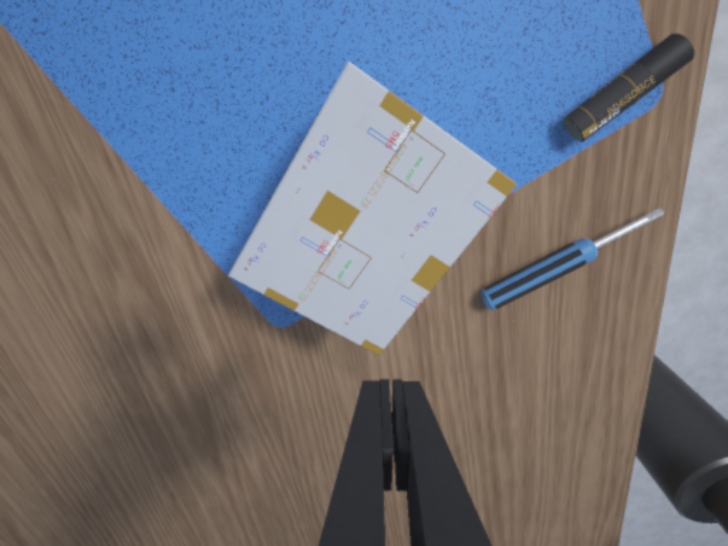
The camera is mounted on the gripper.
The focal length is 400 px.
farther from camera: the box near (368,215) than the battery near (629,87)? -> nope
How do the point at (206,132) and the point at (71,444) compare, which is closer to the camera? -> the point at (206,132)
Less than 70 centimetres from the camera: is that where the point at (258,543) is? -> yep
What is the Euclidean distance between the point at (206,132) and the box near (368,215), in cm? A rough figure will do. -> 13 centimetres
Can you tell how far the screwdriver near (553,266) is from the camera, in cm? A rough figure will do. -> 26 centimetres
